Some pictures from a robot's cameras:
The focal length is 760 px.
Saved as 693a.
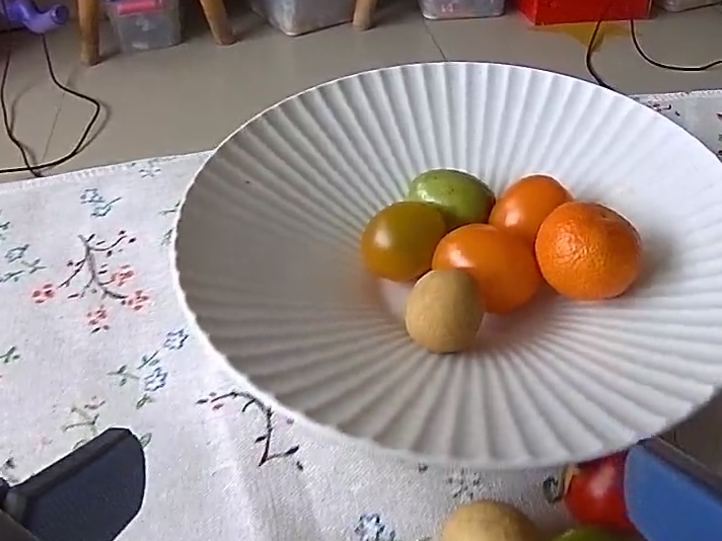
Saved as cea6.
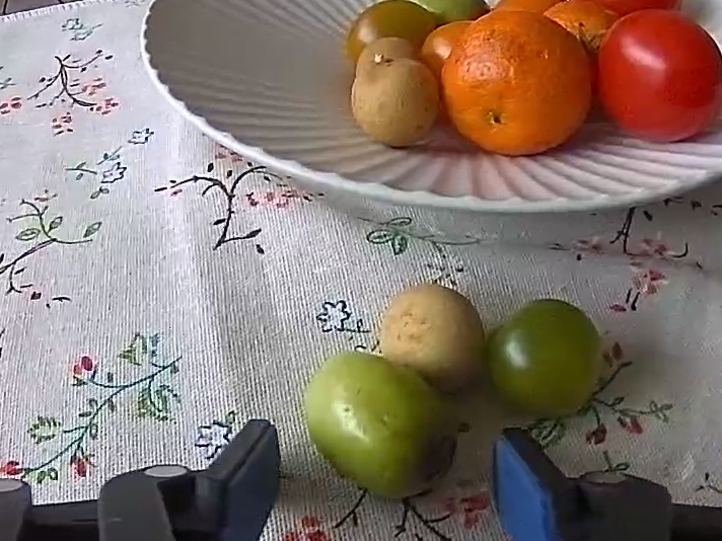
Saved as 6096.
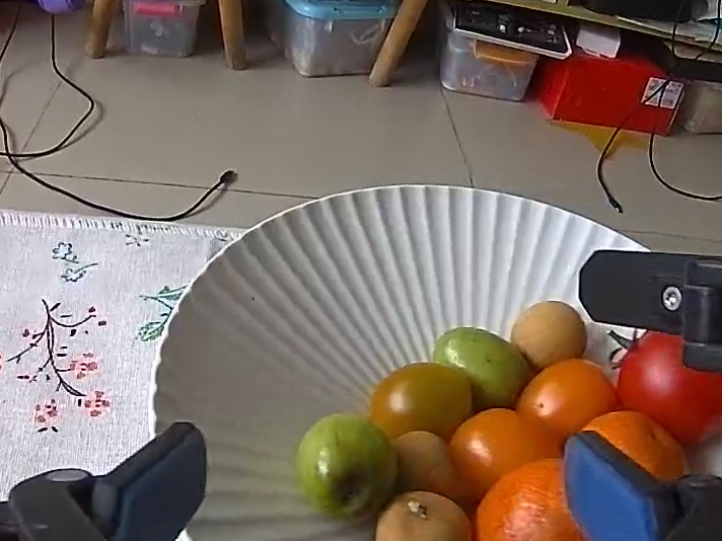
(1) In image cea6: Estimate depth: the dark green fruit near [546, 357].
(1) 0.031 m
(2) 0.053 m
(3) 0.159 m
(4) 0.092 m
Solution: 3
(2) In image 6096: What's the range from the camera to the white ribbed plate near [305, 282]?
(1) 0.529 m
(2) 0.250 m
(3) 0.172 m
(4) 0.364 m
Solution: 2
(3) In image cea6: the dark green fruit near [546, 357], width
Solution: 0.026 m
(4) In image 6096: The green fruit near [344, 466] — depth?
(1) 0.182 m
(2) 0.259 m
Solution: 1
